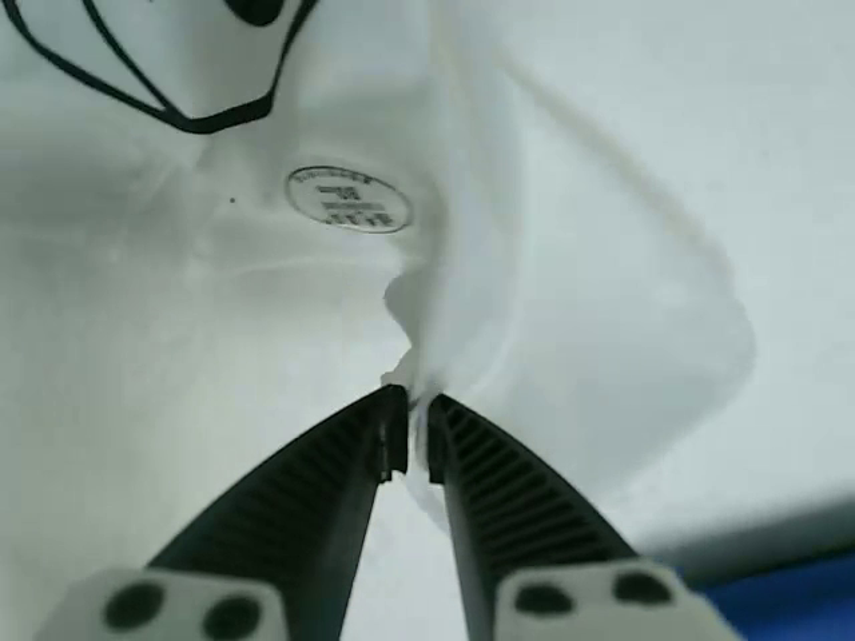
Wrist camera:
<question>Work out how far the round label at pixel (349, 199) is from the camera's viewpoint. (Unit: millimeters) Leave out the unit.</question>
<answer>174</answer>
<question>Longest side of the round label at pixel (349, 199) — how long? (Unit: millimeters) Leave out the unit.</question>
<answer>36</answer>
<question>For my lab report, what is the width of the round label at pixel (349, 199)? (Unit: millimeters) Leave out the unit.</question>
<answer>17</answer>
